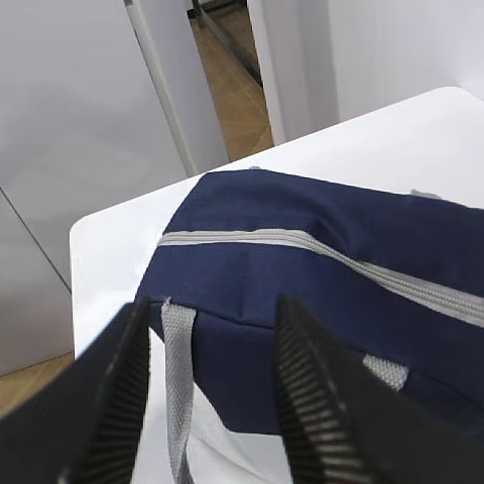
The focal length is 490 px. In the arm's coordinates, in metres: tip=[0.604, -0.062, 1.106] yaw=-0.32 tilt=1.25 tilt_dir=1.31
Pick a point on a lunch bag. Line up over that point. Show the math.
Lunch bag: pixel (343, 262)
Where the gripper would land: below the picture
Gap right in the picture ≈ 0.056 m
Gap up in the picture ≈ 0.107 m
Picture right, in the arm's axes = (cos(yaw), sin(yaw)) = (cos(-0.32), sin(-0.32)) = (0.949, -0.315)
Picture up, in the arm's axes = (-sin(yaw), cos(yaw)) = (0.315, 0.949)
Move = gap right × picture right + gap up × picture up = 0.056 × (0.949, -0.315) + 0.107 × (0.315, 0.949) = (0.087, 0.084) m
New position = tip + move = (0.604, -0.062) + (0.087, 0.084) = (0.691, 0.022) m
Distance to move = √(0.087² + 0.084²) = 0.121 m
Already lined up (within 0.02 m)? 0.121 ≥ 0.02, so no
